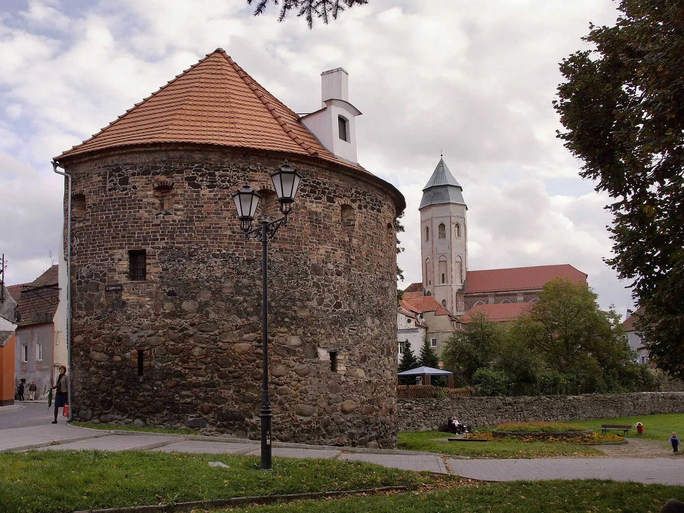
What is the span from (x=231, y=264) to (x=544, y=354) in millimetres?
37345

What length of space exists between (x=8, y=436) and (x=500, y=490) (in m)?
9.42

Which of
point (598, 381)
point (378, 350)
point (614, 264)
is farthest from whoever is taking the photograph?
point (598, 381)

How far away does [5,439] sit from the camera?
11.9 metres

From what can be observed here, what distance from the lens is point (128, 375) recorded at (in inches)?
566

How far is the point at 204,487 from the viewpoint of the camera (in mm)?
8088

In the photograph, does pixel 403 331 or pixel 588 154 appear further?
pixel 403 331

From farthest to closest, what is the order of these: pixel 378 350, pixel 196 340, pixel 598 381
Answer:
pixel 598 381, pixel 378 350, pixel 196 340

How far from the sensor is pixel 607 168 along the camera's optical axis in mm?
10705

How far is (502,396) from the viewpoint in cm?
3264

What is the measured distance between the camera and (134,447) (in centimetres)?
1132

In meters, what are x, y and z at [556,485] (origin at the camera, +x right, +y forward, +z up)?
(3.08, 9.34, -3.28)

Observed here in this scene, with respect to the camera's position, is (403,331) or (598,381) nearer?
(598,381)

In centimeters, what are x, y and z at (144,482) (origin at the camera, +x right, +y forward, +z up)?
(-244, 798, -279)

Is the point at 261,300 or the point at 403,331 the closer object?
the point at 261,300

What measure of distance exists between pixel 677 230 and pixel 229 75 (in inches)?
486

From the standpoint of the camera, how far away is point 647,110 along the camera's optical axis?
8.17 meters

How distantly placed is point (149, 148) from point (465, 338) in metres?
34.2

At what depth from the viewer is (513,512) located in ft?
24.7

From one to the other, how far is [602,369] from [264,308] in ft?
133

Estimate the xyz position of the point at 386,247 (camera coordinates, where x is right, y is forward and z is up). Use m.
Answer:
(1.24, 18.16, 0.26)

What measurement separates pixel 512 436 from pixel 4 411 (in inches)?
737

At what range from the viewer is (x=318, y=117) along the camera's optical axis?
1819 centimetres
